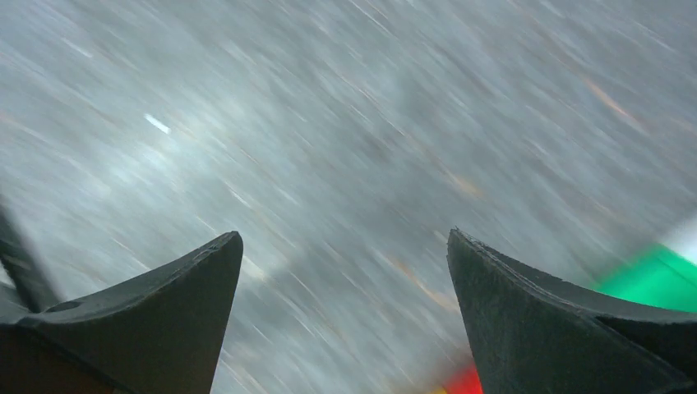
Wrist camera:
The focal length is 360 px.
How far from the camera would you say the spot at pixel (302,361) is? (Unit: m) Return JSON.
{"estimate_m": 0.329}
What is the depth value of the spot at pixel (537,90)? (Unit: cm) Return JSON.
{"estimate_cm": 34.7}
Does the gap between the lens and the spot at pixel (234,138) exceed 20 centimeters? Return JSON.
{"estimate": true}
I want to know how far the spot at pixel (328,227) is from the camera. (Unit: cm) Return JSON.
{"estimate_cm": 33.3}
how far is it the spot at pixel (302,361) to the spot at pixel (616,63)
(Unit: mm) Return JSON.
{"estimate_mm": 424}
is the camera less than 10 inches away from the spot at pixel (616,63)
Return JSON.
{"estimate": false}
